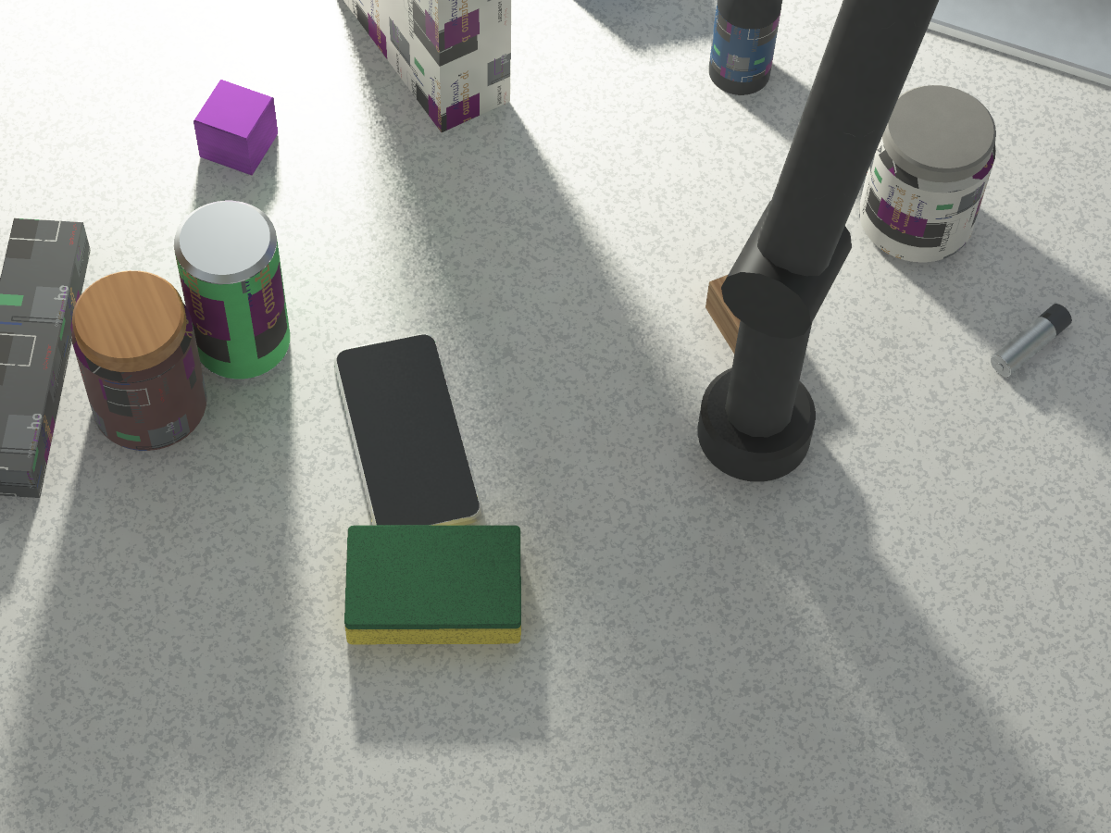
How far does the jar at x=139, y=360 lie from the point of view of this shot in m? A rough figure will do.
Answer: The distance between the lens and the jar at x=139, y=360 is 1.4 m.
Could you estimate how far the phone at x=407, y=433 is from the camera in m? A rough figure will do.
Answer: The camera is separated from the phone at x=407, y=433 by 1.5 m.
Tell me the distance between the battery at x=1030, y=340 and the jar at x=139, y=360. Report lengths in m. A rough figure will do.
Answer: The vector from the battery at x=1030, y=340 to the jar at x=139, y=360 has a length of 0.6 m.
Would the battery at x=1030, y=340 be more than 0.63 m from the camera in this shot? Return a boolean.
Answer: true
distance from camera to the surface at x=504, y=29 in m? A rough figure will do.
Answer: Measured from the camera, the surface at x=504, y=29 is 1.6 m away.
